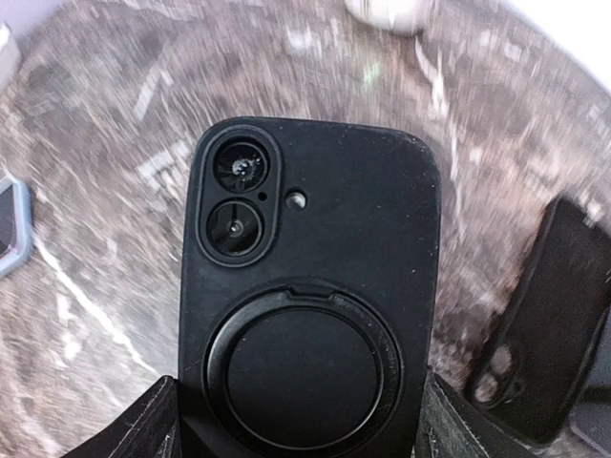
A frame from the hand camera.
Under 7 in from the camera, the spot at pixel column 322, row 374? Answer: yep
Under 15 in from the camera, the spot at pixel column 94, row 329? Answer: yep
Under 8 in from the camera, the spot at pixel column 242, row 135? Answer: yep
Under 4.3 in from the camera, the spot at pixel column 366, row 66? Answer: nope
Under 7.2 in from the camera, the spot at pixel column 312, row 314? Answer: yep
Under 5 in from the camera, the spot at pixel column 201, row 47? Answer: nope
